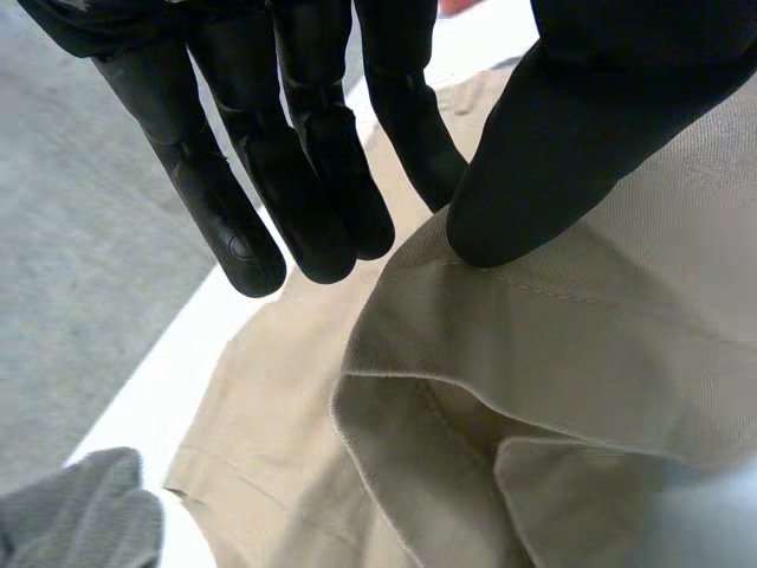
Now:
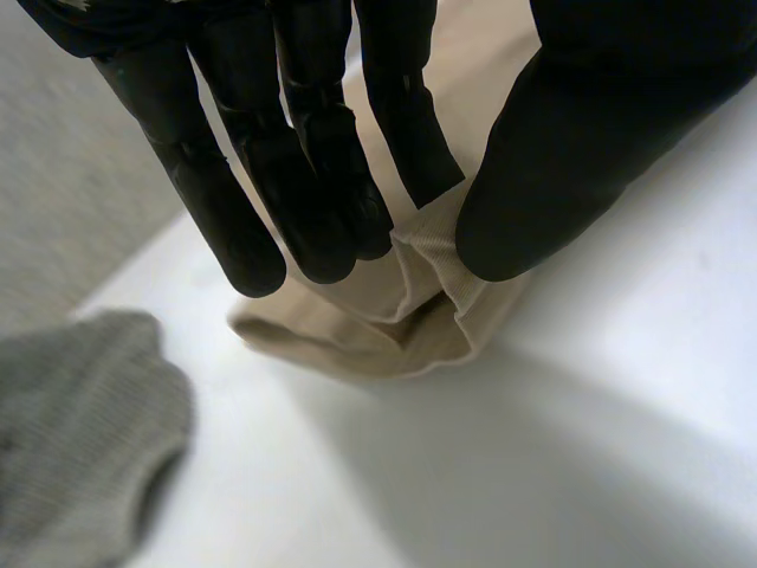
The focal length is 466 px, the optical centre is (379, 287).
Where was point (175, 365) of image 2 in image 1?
[149, 492]
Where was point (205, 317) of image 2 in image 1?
[170, 445]
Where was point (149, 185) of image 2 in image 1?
[124, 325]
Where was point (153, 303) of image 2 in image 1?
[134, 434]
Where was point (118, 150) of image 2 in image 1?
[94, 303]
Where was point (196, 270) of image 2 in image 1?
[165, 400]
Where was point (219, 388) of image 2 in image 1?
[178, 506]
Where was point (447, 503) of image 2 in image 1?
out of view
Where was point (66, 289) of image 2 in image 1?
[65, 429]
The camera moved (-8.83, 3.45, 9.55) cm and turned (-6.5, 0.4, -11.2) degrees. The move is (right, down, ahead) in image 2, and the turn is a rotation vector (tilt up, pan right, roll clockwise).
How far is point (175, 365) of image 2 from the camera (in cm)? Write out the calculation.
In image 1: (149, 492)
Lens distortion: small
Without the rotation = (149, 492) rotated by (6.5, -0.4, 11.2) degrees = (124, 386)
Shift in x = 124 − 175 = -51 px
Pixels from centre = 124 − 379 = -255 px
Depth = (focal length × move right − pixels from centre × move ahead) / shift = (466 × (-8.83) − (-255) × 9.55) / (-51) = (-4114.78 − (-2435.25)) / (-51) = -1679.53 / (-51) = 32.9 cm
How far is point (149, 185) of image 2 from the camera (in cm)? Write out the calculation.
In image 1: (124, 325)
Lens distortion: small
Without the rotation = (124, 325) rotated by (6.5, -0.4, 11.2) degrees = (122, 222)
Shift in y = 222 − 185 = 37 px
Pixels from centre = 222 − 287 = -65 px
Depth = (focal length × move down − pixels from centre × move ahead) / shift = (466 × 3.45 − (-65) × 9.55) / 37 = (1607.7 − (-620.75)) / 37 = 2228.45 / 37 = 60.2 cm
